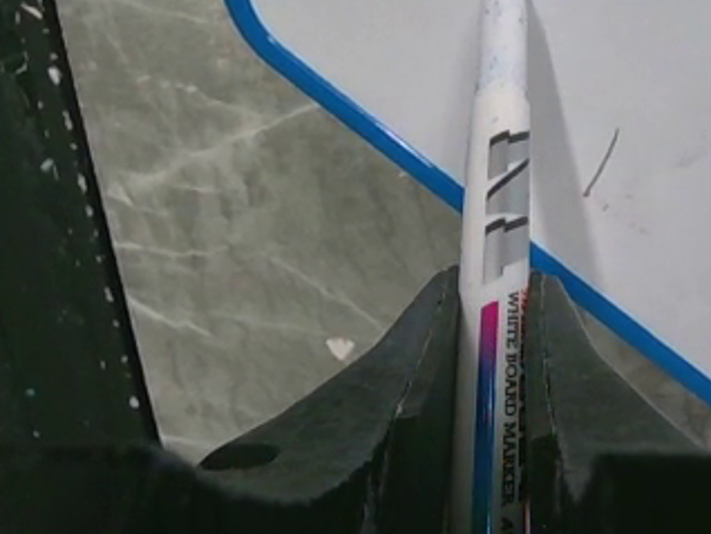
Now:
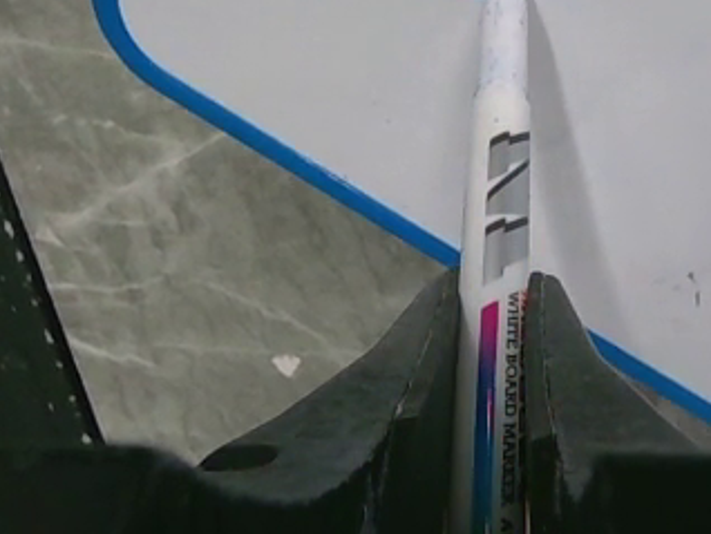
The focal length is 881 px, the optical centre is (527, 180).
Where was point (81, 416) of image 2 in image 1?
[131, 378]
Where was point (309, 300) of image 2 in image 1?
[369, 285]
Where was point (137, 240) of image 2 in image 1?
[206, 207]
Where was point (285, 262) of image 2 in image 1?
[349, 244]
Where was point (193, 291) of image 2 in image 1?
[255, 264]
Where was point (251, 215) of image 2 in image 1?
[321, 194]
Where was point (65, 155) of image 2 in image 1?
[145, 115]
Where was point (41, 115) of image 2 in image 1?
[126, 73]
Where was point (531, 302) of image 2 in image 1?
on the gripper
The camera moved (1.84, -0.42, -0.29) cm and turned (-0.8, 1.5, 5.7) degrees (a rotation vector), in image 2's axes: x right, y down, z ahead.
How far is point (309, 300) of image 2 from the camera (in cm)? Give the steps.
Same point in image 1: (369, 285)
Lens distortion: small
With the camera's turn undone = (369, 285) rotated by (0.8, -1.5, -5.7) degrees = (356, 289)
Parallax in x = 356 - 309 = 47 px
Pixels from centre = 356 - 527 = -171 px
Depth = (focal length * move right - pixels from centre * move ahead) / parallax = (881 * 1.84 - (-171) * (-0.29)) / 47 = (1621.04 - 49.59) / 47 = 1571.45 / 47 = 33.4 cm
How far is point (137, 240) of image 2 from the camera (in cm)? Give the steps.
Same point in image 1: (206, 207)
Lens distortion: small
With the camera's turn undone = (206, 207) rotated by (0.8, -1.5, -5.7) degrees = (184, 228)
Parallax in x = 184 - 137 = 47 px
Pixels from centre = 184 - 527 = -343 px
Depth = (focal length * move right - pixels from centre * move ahead) / parallax = (881 * 1.84 - (-343) * (-0.29)) / 47 = (1621.04 - 99.47) / 47 = 1521.57 / 47 = 32.4 cm
